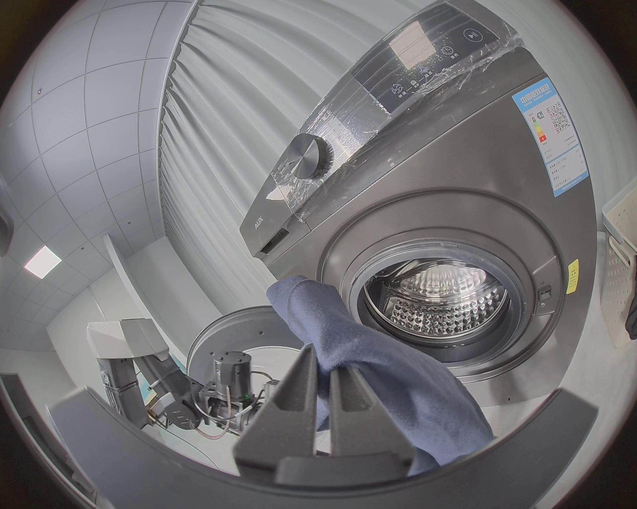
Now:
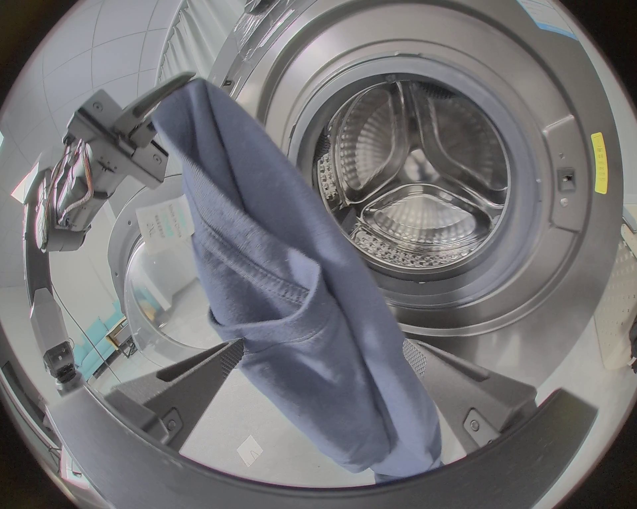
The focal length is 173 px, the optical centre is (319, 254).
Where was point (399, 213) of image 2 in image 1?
[423, 280]
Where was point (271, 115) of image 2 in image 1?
[331, 264]
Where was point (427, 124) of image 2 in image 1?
hidden
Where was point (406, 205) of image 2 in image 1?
[427, 275]
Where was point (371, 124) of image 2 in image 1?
hidden
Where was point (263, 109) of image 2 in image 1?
[322, 259]
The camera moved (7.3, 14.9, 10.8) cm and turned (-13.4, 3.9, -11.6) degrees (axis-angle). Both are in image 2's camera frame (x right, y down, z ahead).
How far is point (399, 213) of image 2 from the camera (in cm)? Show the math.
In image 1: (423, 280)
Lens distortion: too large to triangulate
Estimated depth ≈ 47.0 cm
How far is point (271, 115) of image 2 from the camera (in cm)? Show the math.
In image 1: (331, 264)
Lens distortion: too large to triangulate
Estimated depth ≈ 20.5 cm
